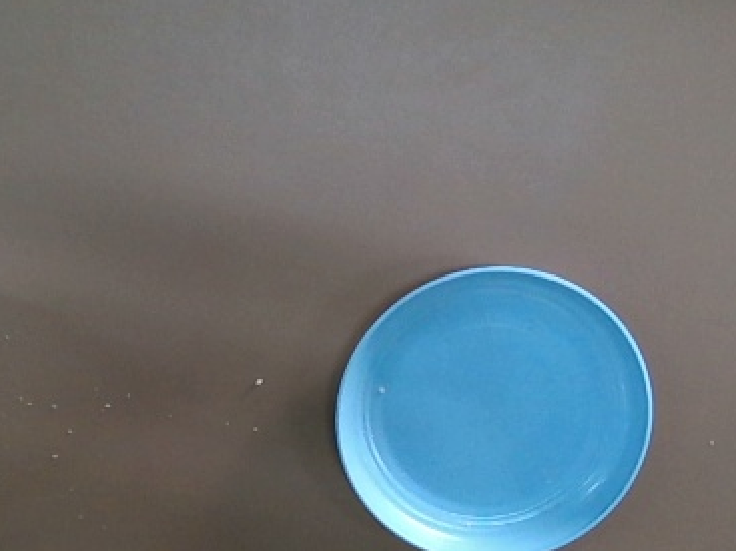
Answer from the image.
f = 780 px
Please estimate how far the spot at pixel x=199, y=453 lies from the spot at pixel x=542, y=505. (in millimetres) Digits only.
233
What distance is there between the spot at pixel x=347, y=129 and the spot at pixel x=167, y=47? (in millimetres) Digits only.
119
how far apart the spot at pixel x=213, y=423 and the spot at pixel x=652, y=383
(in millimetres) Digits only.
291
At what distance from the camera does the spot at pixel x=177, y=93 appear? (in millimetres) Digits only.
474
